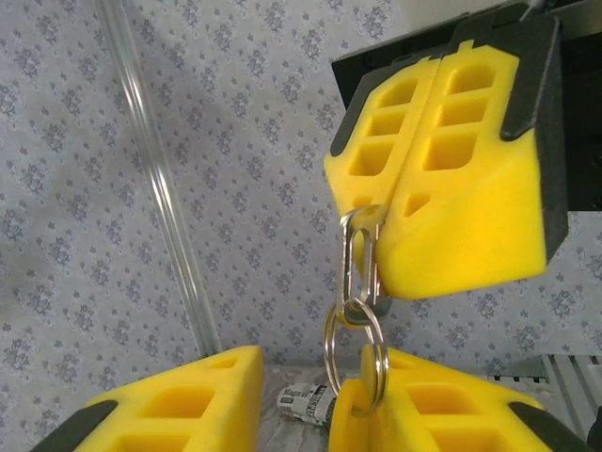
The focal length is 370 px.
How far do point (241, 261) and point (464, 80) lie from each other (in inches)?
30.98

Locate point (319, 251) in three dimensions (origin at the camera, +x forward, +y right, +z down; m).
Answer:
(0.766, 0.028, 0.052)

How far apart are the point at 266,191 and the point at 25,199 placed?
41.9 cm

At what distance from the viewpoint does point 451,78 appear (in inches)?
3.61

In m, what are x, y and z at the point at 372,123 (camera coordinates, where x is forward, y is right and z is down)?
(0.100, 0.018, -0.028)

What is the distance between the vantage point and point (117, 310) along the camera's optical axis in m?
0.732

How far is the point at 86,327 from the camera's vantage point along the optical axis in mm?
672

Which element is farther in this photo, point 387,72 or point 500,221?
point 387,72

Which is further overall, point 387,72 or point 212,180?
point 212,180

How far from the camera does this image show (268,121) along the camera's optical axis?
731 millimetres

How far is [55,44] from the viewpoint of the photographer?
0.675m

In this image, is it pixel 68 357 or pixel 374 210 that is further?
pixel 68 357

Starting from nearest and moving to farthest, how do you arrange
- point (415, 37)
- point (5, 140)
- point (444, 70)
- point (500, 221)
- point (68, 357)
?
1. point (500, 221)
2. point (444, 70)
3. point (415, 37)
4. point (5, 140)
5. point (68, 357)

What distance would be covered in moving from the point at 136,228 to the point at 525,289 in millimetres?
771

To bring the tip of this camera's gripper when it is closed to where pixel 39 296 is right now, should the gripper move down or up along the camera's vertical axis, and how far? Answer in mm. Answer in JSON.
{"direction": "down", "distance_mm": 80}

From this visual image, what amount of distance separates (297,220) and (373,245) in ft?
2.274

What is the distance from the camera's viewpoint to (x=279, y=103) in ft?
2.337

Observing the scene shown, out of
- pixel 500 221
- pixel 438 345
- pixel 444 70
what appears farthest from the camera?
pixel 438 345

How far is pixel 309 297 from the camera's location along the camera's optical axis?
805mm

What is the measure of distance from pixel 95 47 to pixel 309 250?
606 mm

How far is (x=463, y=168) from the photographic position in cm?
7.4

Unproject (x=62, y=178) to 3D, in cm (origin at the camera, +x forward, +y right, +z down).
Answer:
(66.2, -44.0, -8.7)

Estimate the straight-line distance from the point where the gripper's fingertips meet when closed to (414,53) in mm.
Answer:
100

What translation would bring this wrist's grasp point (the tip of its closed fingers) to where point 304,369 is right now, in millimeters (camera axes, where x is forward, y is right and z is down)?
(671, -4, 261)

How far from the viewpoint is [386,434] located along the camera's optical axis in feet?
0.214

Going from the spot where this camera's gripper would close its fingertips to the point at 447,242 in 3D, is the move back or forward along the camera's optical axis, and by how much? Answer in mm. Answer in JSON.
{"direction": "back", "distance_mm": 20}

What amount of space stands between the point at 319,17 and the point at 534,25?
0.642 m
